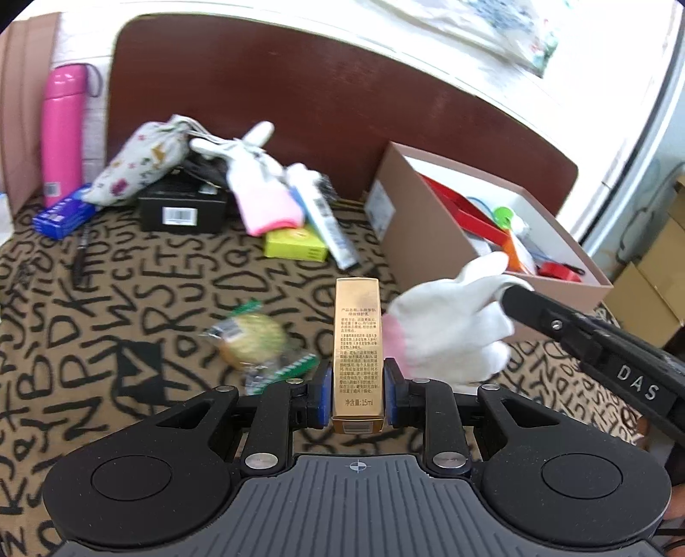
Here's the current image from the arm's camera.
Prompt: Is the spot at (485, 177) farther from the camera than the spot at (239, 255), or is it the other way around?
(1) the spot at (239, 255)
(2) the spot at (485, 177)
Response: (2) the spot at (485, 177)

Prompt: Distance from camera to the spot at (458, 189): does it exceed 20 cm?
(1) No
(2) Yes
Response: (2) Yes

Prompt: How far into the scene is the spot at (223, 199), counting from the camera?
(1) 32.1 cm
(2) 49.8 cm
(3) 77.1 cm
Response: (1) 32.1 cm

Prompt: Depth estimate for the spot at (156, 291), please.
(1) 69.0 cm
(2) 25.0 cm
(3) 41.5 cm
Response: (2) 25.0 cm

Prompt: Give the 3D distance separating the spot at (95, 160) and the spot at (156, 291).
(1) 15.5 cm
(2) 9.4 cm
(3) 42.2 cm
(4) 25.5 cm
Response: (4) 25.5 cm

